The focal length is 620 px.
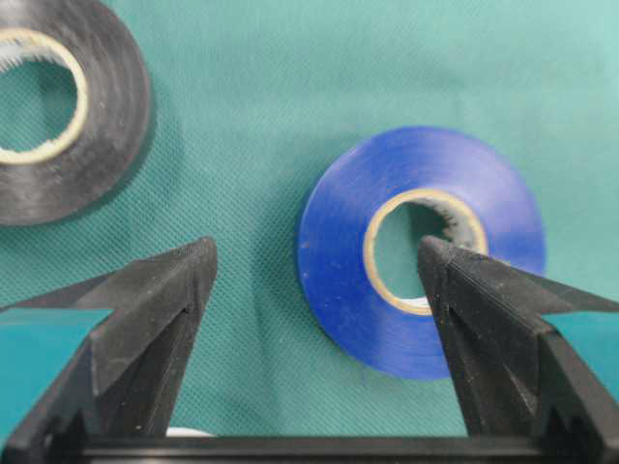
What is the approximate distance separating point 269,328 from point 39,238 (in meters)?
0.074

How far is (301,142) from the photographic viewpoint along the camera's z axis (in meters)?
0.195

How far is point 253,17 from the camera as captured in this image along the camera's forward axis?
195 millimetres

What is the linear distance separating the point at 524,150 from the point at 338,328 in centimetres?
8.9

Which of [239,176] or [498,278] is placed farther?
[239,176]

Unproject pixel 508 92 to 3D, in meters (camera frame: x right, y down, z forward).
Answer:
(0.069, -0.045, 0.205)

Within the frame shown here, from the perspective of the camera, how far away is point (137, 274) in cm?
12.9

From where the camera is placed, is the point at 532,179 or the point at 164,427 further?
the point at 532,179

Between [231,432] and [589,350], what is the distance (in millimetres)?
126

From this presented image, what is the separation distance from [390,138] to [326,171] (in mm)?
21

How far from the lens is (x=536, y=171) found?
0.205 m

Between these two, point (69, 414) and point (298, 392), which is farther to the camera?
point (298, 392)

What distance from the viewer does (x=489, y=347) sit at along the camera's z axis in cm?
11.8

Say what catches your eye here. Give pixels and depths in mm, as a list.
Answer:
- blue tape roll [333,262]: 175 mm
- black roll [106,96]: 169 mm

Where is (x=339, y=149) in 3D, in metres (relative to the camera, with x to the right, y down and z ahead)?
(0.012, -0.025, 0.197)

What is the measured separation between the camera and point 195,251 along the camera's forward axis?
0.148 metres

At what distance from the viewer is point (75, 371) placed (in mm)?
91

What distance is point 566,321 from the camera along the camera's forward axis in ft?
0.325
